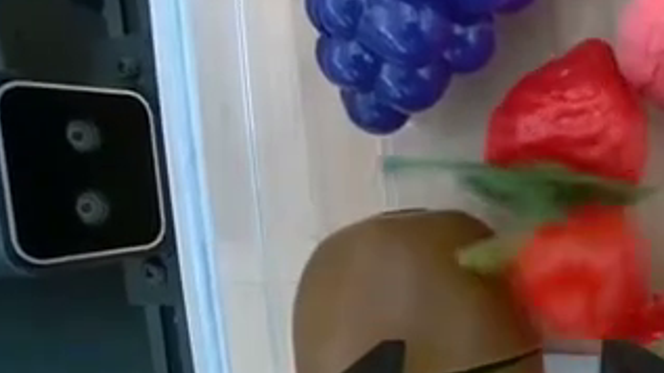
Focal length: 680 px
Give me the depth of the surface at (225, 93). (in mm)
Roughly 195 mm.
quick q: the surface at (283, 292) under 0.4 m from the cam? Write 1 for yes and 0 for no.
1
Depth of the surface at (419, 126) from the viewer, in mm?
Roughly 166 mm from the viewpoint.
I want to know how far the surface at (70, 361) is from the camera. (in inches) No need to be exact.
Depth: 24 in.
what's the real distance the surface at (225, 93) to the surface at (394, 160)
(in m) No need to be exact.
Approximately 0.05 m.
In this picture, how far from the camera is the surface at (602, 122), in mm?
It's roughly 117 mm from the lens.
